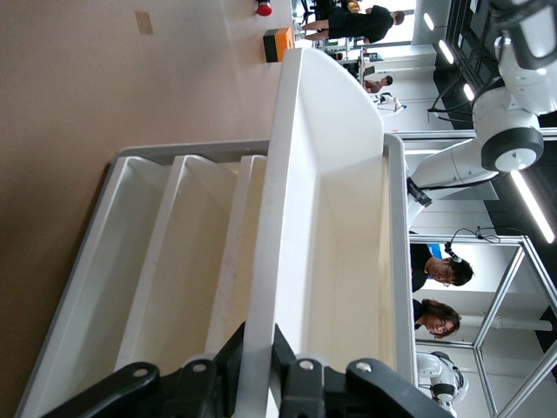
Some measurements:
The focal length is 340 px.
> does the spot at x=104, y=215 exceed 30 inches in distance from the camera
no
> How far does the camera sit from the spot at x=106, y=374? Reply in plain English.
I'd estimate 11.9 inches.
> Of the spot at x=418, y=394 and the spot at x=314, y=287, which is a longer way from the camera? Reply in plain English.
The spot at x=314, y=287 is more distant.
